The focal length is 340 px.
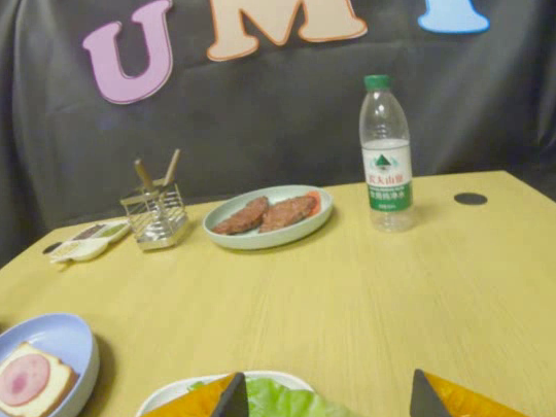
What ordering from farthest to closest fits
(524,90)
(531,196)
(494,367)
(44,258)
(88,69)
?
1. (88,69)
2. (44,258)
3. (524,90)
4. (531,196)
5. (494,367)

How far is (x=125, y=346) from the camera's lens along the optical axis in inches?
12.29

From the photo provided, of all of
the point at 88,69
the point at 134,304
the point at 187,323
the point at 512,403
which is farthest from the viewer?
the point at 88,69

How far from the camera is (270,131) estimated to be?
0.773 m

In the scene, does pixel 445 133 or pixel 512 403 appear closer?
pixel 512 403

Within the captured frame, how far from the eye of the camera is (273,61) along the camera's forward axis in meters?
0.708

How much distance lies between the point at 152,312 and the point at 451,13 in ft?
2.791

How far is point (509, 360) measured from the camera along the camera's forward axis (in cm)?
19.0

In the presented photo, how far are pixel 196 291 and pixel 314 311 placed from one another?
16.0cm

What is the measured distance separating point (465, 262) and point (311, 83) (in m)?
0.562

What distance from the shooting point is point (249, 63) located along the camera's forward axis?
71.9cm

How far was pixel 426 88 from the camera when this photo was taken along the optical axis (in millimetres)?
652

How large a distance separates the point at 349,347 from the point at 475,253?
0.685 ft

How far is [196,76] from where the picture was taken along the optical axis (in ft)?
2.472

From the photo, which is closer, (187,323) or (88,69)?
(187,323)

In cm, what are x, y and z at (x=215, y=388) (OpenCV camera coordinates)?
(-3.0, 8.5, 12.3)

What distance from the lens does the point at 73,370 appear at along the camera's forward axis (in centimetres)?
25.3

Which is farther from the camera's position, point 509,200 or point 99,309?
point 509,200

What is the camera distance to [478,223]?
1.354 ft

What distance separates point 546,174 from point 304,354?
719 millimetres

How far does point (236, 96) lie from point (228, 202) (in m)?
0.323

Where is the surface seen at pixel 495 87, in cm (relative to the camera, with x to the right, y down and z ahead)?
(44.3, -32.0, 57.0)

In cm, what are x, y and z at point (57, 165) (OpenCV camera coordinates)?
(-70.6, -18.1, 89.9)
